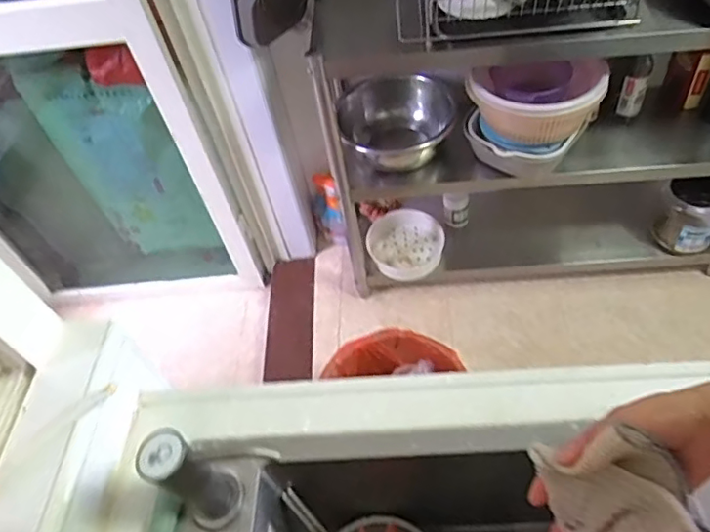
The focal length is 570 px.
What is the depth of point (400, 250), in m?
1.588
